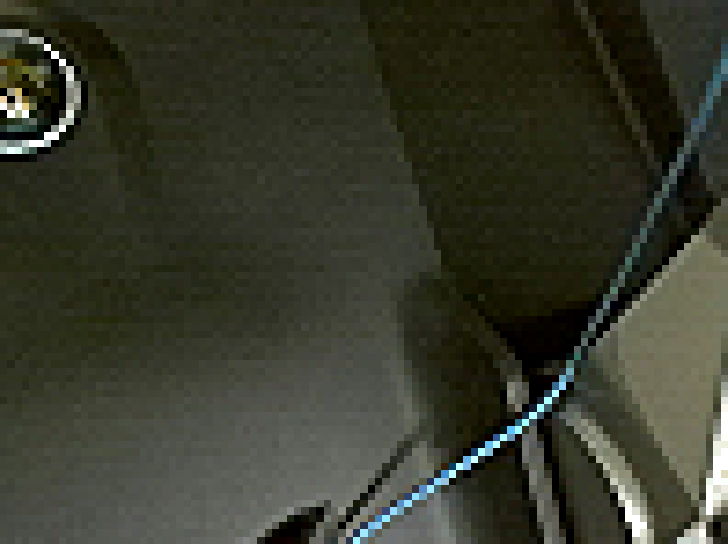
The distance between the lens and the spot at pixel 261,216 is 32.7 cm.
The distance between the lens and the spot at pixel 128,430 is 30.2 cm.
The distance between the lens and the spot at pixel 84,33 is 32.4 cm.
The distance between the lens and the spot at pixel 422,180 is 38.9 cm.
